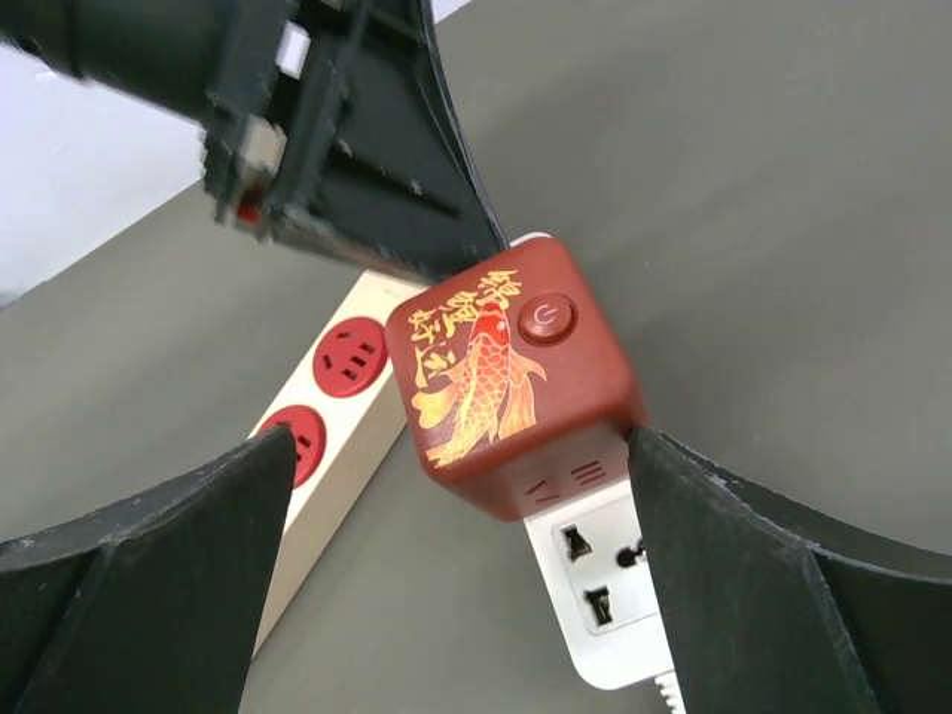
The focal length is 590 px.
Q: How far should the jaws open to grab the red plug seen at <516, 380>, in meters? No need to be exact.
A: roughly 0.05 m
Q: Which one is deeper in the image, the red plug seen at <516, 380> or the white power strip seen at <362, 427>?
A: Probably the white power strip.
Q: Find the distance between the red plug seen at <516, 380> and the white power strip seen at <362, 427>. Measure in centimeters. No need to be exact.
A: ~11 cm
